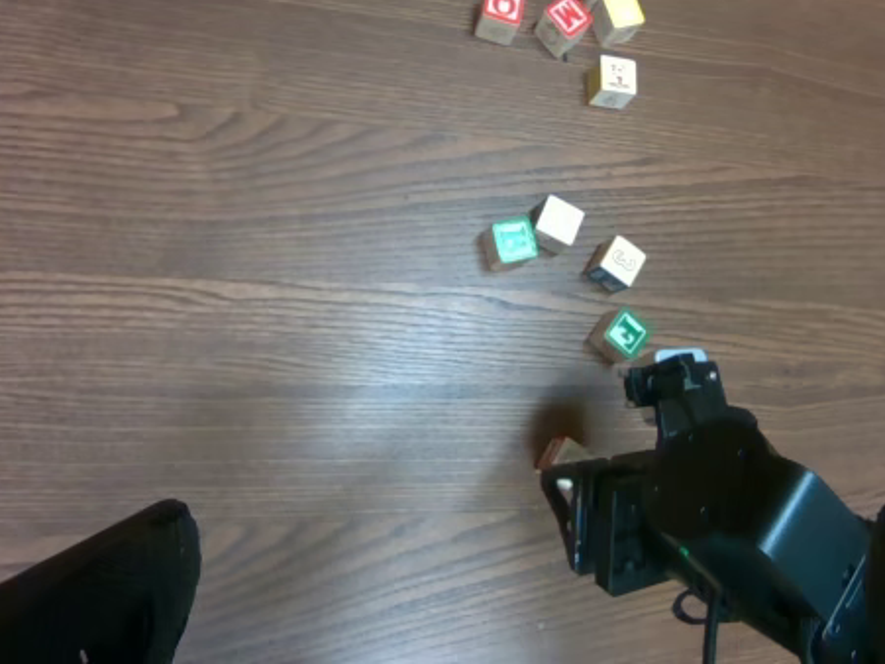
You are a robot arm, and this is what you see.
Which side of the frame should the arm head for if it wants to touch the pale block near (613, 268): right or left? Right.
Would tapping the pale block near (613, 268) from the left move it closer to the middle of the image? No.
